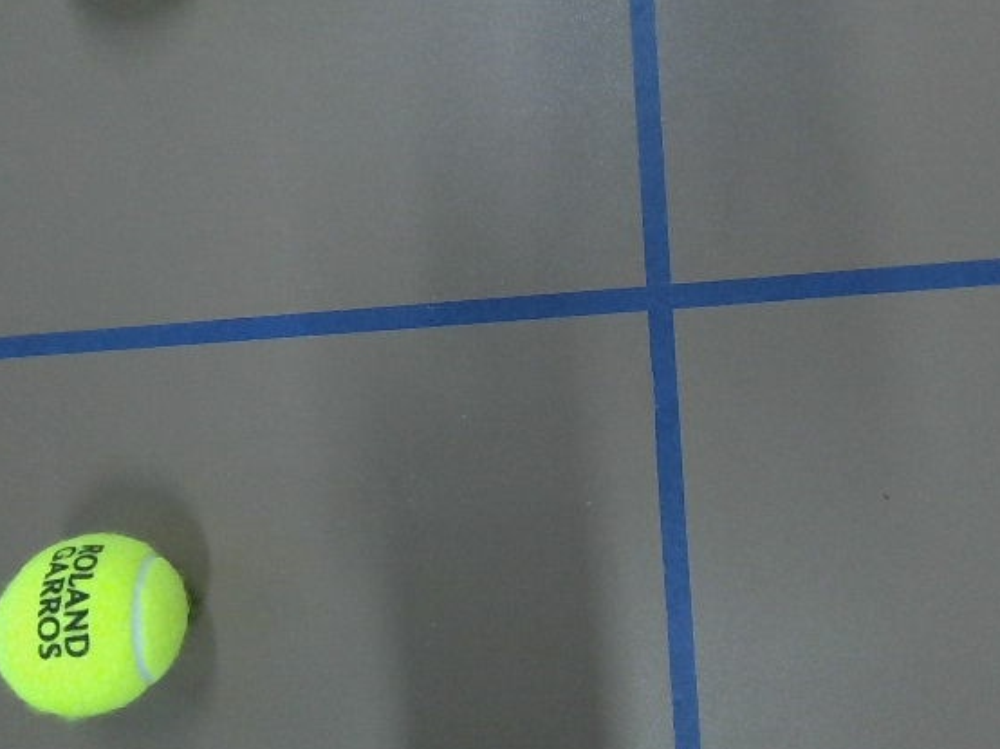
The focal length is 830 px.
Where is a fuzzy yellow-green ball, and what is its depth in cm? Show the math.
Pixel: (87, 628)
Edge pixels: (27, 563), (149, 685)
Size in the image = √((149 − 27)² + (685 − 563)²) = 173 px
Physical size ≈ 6.6 cm
Depth = focal length × physical size ÷ size in the image = 830 × 6.6 ÷ 173 = 31.7 cm
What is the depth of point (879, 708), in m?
0.322
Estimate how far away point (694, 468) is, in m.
0.335
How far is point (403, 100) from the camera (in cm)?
35.8
